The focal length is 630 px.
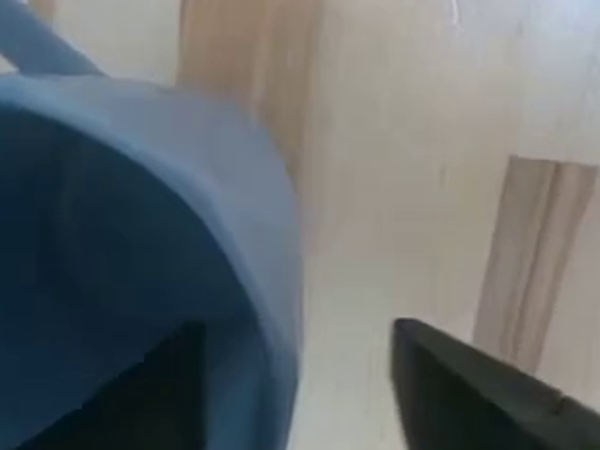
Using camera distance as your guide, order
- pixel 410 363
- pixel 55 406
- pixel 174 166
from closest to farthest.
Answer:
pixel 174 166 < pixel 410 363 < pixel 55 406

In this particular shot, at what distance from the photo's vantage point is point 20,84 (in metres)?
0.071

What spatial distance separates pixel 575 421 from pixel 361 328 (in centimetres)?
11.2

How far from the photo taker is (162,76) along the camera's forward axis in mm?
168

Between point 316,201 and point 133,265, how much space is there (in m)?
0.052

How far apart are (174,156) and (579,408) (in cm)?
5.5

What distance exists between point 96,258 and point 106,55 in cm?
5.5

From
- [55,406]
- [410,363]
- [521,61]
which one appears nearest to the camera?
[410,363]

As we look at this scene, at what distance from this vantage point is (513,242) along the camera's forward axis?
0.172 meters

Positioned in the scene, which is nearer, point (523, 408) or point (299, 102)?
point (523, 408)

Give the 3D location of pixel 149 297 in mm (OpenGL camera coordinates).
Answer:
(-41, -19, -168)

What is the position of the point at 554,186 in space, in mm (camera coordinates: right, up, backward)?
(64, 10, -167)

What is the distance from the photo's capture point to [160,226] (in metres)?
0.161

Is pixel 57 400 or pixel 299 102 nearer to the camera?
pixel 57 400

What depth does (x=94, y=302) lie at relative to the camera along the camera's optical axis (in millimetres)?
164

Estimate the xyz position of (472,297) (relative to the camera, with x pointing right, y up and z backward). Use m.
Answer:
(0.046, -0.020, -0.177)

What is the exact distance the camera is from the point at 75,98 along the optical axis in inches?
2.88

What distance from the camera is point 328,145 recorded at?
16.9 centimetres

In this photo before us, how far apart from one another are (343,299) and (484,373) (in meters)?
0.097

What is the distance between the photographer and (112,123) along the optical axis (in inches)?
2.83

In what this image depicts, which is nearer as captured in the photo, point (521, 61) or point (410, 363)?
point (410, 363)

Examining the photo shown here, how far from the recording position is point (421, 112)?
0.541ft

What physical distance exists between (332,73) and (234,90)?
0.085 ft
